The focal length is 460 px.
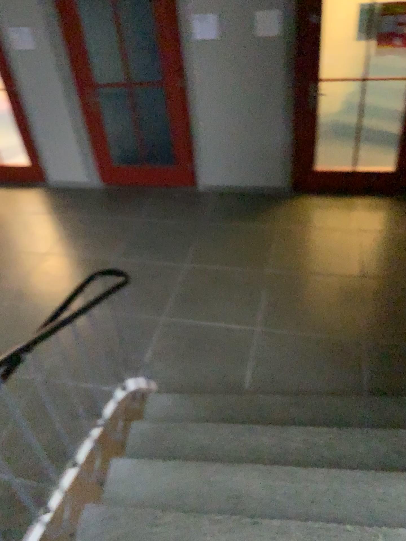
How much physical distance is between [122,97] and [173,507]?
156 inches

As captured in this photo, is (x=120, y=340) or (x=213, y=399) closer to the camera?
(x=213, y=399)

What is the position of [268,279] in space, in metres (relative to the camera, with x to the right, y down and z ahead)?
(0.55, 0.12, 3.76)

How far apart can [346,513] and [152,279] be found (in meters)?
2.50

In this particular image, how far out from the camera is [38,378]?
3.06 m

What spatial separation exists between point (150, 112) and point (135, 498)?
12.4 ft

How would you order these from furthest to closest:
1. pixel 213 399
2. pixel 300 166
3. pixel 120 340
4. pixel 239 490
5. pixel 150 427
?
pixel 300 166
pixel 120 340
pixel 213 399
pixel 150 427
pixel 239 490

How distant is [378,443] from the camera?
2.22 m

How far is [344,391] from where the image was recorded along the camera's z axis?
2.78 m

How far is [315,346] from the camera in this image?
10.3ft

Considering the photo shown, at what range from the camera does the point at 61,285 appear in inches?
156

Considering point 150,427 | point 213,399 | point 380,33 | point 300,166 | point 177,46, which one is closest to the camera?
point 150,427

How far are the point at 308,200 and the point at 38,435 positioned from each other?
10.8 feet

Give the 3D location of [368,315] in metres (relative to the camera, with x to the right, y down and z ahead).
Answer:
(1.21, 0.37, 3.32)

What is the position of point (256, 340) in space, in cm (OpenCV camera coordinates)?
(38, 54, 326)

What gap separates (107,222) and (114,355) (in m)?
1.88

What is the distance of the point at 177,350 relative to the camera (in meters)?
3.24

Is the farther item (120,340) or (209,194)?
(209,194)

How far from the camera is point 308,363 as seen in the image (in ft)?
9.96

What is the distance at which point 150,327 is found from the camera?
345 centimetres

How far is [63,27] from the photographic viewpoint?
14.1 ft

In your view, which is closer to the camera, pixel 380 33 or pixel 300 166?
pixel 380 33

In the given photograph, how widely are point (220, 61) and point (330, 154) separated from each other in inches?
56.4
